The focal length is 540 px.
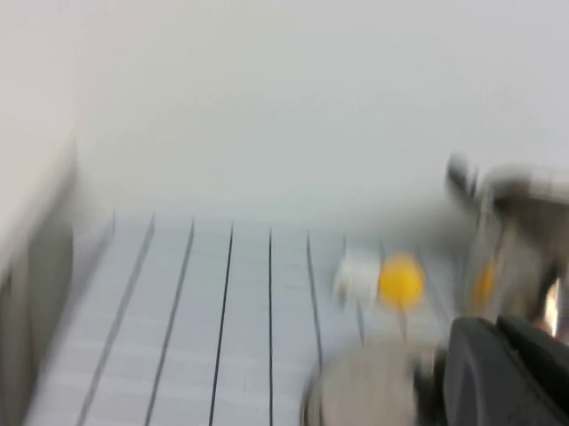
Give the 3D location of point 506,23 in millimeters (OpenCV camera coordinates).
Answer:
(251, -220, 603)

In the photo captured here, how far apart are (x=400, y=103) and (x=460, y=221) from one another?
183mm

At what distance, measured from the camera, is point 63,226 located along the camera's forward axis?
2.208ft

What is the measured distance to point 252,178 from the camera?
0.664m

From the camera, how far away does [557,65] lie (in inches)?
24.61

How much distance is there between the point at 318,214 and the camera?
0.692 meters

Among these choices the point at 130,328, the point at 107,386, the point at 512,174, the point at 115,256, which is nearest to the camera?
the point at 107,386

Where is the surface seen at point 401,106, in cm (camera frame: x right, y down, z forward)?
(14.2, -13.6, 63.8)

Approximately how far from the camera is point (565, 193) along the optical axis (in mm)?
644

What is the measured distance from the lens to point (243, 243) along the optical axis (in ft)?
2.150

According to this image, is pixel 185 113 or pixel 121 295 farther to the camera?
pixel 185 113

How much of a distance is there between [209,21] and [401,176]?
0.294m

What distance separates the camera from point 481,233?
551 mm

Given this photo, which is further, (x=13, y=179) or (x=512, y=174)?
(x=512, y=174)

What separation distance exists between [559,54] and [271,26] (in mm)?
332

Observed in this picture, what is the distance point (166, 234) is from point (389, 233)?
288 millimetres

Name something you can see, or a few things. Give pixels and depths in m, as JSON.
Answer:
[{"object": "lid", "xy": [364, 390], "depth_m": 0.426}, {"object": "pot", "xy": [516, 240], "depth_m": 0.507}]

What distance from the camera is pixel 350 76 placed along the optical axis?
2.030 feet
